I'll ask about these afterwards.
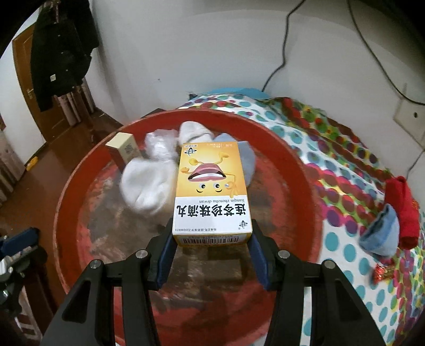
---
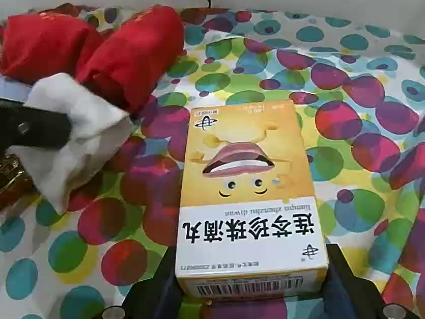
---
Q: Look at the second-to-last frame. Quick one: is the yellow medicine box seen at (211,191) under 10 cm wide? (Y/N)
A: Y
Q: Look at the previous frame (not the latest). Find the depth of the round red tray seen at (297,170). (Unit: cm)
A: 17.6
